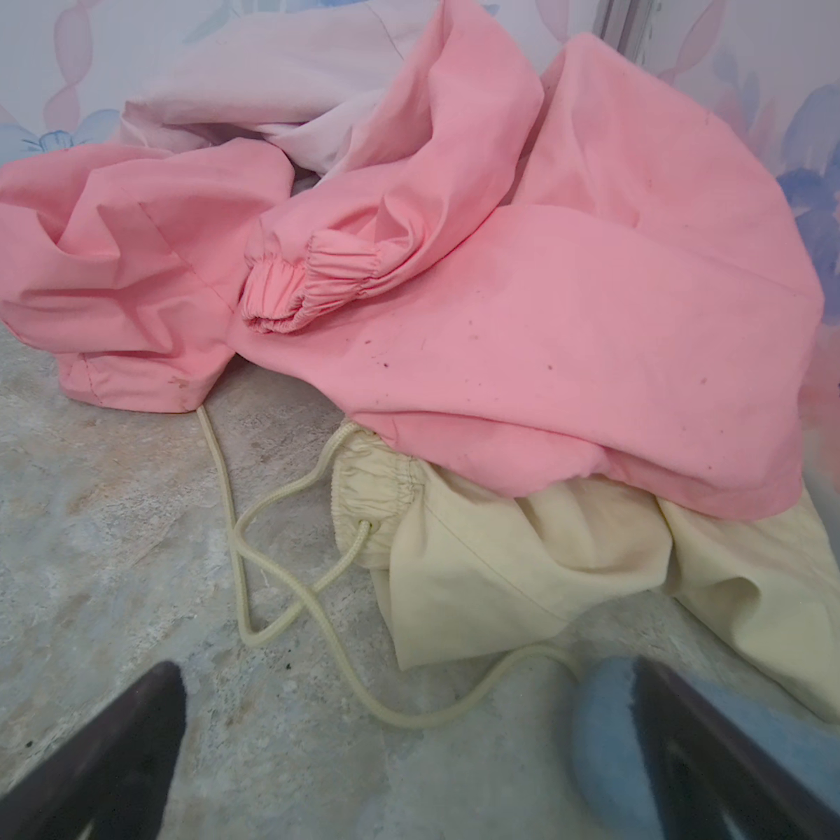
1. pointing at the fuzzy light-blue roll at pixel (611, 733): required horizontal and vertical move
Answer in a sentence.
The sideways and vertical offset from the gripper's axis to the fuzzy light-blue roll at pixel (611, 733) is 7.6 cm right and 9.1 cm down.
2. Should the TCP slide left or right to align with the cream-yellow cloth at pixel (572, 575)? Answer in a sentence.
Relative to the end effector, the cream-yellow cloth at pixel (572, 575) falls on the right.
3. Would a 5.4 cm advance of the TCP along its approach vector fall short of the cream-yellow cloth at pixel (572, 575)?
yes
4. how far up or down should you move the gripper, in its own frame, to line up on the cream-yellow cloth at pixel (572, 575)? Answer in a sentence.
The TCP, moving up or down in the gripper's own frame to center on the cream-yellow cloth at pixel (572, 575), needs to go 4.6 cm down.
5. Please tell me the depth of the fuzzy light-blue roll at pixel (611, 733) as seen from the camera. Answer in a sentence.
The distance between the lens and the fuzzy light-blue roll at pixel (611, 733) is 17.7 cm.
